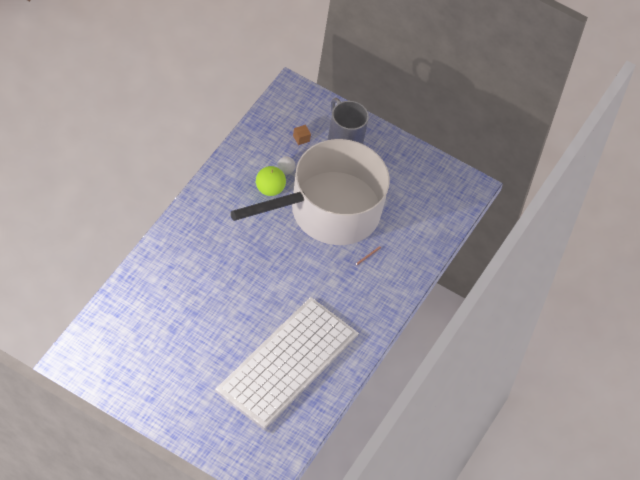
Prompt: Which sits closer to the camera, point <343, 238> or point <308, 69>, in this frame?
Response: point <343, 238>

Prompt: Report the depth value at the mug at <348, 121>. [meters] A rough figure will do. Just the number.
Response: 4.1

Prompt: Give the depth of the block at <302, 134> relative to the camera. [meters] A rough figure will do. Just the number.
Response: 4.0

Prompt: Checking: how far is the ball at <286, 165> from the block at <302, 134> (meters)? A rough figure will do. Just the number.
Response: 0.1

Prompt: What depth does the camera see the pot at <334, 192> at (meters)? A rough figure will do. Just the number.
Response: 4.0

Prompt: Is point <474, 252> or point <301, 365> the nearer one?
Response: point <301, 365>

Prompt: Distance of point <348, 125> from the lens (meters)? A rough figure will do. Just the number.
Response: 4.1

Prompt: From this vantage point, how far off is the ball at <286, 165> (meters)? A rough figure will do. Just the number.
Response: 3.9

